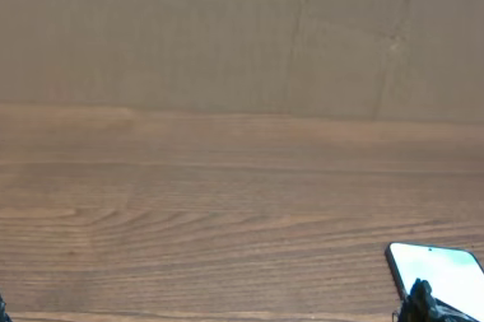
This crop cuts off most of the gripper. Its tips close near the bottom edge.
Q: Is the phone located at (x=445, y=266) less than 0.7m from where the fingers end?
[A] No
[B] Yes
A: B
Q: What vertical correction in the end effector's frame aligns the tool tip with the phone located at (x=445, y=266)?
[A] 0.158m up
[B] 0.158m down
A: B
